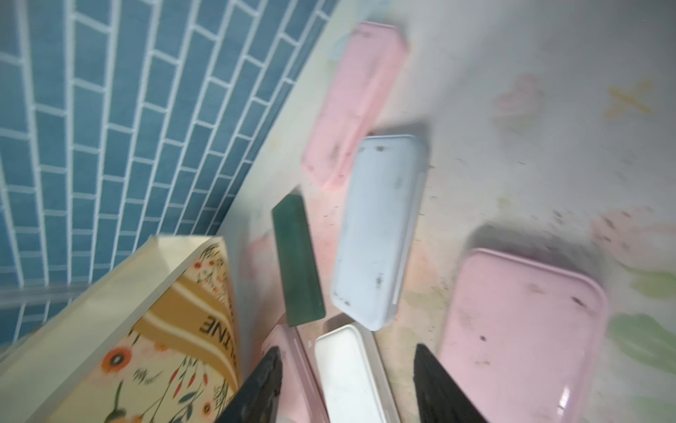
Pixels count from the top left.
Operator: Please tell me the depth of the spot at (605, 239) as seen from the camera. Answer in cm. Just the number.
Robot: 16.5
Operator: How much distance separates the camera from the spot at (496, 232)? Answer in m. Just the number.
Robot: 0.211
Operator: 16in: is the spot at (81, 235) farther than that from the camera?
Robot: yes
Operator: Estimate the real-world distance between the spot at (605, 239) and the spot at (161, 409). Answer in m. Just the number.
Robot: 0.460
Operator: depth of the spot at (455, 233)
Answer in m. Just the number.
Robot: 0.235
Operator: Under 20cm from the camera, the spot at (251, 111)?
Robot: no
